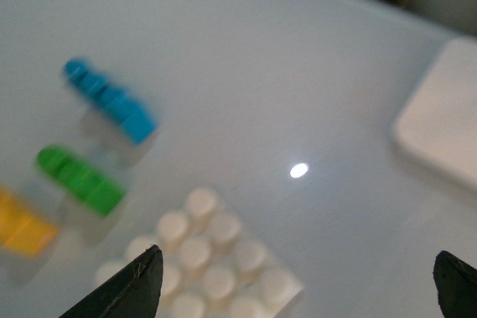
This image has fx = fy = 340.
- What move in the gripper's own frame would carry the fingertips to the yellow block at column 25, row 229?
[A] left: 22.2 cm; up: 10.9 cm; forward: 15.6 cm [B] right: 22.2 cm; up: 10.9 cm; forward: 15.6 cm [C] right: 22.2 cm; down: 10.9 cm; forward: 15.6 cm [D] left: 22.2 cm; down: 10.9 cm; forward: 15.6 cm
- D
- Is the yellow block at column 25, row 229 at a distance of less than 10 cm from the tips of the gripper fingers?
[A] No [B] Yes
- A
